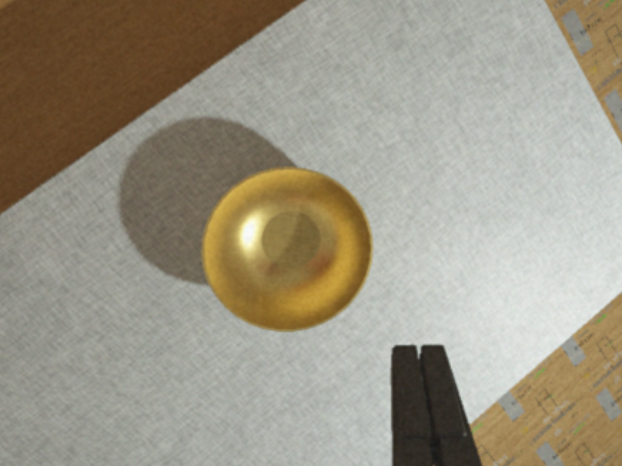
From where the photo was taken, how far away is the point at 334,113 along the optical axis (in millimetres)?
443

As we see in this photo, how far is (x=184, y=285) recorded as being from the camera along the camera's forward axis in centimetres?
47.2

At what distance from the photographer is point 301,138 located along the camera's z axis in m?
0.447

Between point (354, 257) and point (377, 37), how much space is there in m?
0.276

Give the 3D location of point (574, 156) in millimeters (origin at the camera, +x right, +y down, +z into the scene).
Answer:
(383, -112, 465)

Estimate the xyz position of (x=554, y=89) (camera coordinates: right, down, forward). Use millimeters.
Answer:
(341, -203, 448)

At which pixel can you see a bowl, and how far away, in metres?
(287, 250), 0.466 metres

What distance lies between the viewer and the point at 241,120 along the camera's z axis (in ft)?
1.447

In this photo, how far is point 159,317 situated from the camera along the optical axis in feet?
1.567

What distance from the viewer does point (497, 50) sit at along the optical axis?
1.432 ft

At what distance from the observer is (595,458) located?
159.9 cm

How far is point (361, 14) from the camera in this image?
1.392 ft

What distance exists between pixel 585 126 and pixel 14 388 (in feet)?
2.640
